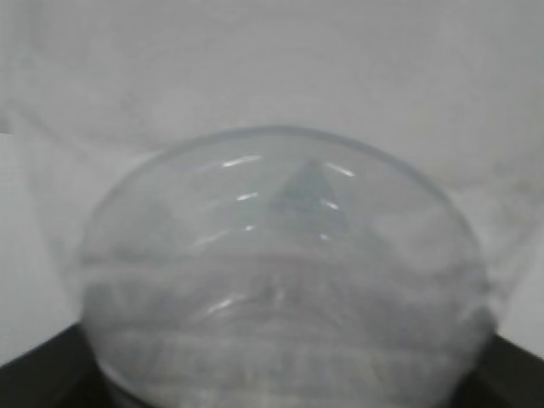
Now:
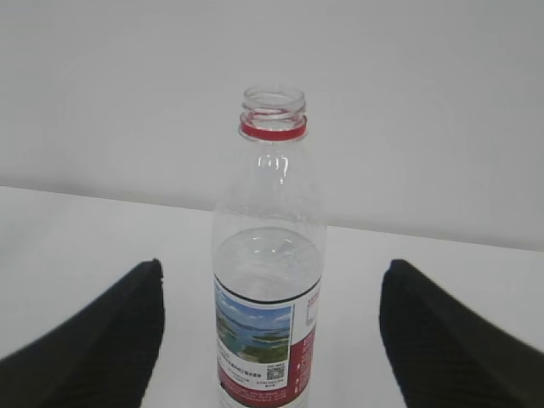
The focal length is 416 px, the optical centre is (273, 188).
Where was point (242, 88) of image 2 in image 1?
out of view
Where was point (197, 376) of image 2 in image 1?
out of view
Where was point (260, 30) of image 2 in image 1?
out of view
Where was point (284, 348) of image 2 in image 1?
out of view
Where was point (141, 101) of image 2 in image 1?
out of view
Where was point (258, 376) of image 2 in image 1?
out of view
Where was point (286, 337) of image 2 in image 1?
out of view
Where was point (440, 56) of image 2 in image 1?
out of view
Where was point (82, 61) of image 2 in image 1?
out of view
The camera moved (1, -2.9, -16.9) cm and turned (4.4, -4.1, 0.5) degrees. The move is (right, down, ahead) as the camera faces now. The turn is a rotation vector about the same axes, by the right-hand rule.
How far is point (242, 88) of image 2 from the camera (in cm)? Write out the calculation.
In image 1: out of view, so can't triangulate
Depth ≈ 44.9 cm
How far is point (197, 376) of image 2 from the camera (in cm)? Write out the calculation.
In image 1: out of view, so can't triangulate
Depth ≈ 31.6 cm
